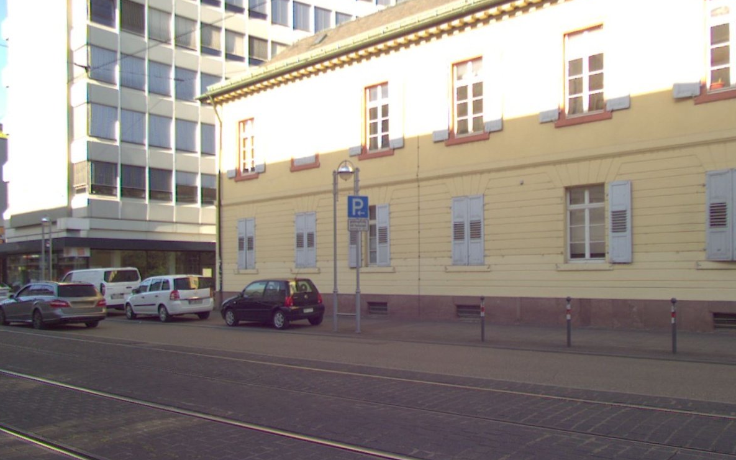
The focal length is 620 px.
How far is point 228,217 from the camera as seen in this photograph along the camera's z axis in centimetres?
2621

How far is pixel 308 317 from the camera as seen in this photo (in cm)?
1784

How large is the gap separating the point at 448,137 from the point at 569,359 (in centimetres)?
947

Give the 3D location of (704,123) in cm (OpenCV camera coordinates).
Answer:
(781, -240, 1447)

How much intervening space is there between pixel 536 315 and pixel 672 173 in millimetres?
4886

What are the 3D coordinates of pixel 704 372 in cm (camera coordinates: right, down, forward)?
(512, 211, 930)

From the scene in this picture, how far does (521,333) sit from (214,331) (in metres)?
9.22

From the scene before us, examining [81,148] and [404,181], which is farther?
[81,148]

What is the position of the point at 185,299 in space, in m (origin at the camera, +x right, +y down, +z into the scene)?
(-6.30, 2.36, 21.36)

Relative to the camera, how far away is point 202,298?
21.9m

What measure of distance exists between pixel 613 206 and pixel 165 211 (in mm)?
29644

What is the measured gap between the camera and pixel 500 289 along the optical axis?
17.7 m

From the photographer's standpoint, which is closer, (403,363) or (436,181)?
(403,363)

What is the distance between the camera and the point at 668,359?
35.5 feet

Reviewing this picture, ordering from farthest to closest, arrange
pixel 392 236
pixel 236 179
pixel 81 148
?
1. pixel 81 148
2. pixel 236 179
3. pixel 392 236

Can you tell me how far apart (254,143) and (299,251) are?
5029mm

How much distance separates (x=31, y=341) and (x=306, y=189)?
10.9m

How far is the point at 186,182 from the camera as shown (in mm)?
39842

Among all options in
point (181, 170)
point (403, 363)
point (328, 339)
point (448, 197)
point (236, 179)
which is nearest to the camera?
point (403, 363)

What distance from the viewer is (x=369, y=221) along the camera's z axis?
1654cm

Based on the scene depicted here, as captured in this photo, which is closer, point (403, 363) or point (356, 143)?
point (403, 363)

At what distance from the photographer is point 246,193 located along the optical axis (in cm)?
2543

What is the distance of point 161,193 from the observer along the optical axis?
38.6 metres
